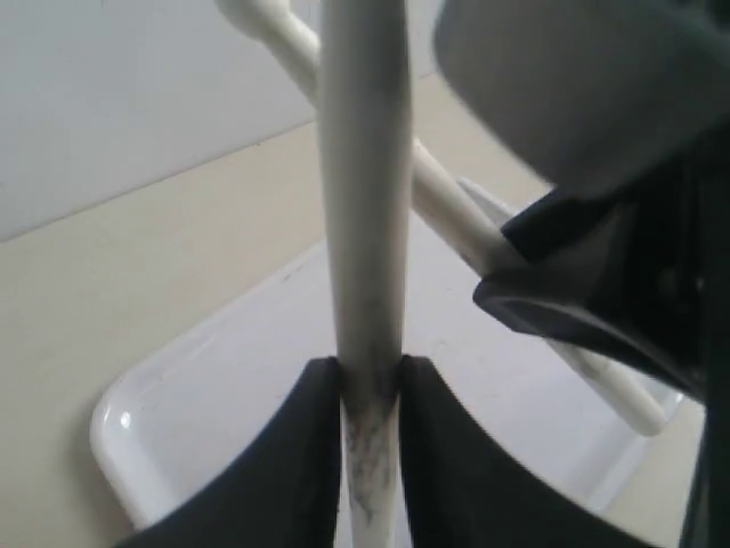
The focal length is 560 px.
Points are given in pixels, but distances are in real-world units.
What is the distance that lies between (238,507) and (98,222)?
1.073 ft

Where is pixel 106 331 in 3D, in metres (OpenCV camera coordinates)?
(-0.138, 0.045, 0.304)

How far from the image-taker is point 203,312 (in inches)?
12.32

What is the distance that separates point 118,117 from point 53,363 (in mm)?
146

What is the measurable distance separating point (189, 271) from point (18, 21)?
0.493 ft

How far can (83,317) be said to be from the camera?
30.9 centimetres

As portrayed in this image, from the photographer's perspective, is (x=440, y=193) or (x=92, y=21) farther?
(x=92, y=21)

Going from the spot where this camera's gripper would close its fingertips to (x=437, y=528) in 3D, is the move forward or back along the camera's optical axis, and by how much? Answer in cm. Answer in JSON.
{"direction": "back", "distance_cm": 5.0}

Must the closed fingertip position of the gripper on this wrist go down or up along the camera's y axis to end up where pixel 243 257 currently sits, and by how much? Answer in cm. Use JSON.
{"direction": "up", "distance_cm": 2.7}

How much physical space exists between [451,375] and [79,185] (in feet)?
0.842

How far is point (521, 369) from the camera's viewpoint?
0.293 m

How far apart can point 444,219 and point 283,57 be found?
0.171ft

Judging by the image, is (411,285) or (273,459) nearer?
(273,459)

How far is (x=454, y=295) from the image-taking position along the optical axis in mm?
321

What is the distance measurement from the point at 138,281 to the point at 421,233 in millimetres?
170

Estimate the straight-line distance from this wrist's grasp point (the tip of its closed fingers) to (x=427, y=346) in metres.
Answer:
0.183

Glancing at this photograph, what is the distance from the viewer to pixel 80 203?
36.5cm

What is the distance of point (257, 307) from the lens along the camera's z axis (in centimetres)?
31.2

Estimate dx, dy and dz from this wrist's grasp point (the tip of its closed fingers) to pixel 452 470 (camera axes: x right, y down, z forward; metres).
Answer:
(0.010, -0.002, -0.045)

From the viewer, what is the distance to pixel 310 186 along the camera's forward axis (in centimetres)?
37.5

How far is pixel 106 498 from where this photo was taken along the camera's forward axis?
25.0 cm

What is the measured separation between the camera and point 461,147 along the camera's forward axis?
0.402 meters

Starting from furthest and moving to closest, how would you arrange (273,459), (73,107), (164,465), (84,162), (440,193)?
1. (84,162)
2. (73,107)
3. (164,465)
4. (440,193)
5. (273,459)

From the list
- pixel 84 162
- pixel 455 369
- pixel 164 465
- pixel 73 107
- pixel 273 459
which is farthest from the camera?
pixel 84 162

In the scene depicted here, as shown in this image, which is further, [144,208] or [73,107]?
[144,208]

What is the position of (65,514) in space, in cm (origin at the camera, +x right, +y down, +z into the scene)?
(-12.9, 11.5, 24.6)

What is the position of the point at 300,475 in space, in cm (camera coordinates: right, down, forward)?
(-0.8, 3.0, 7.4)
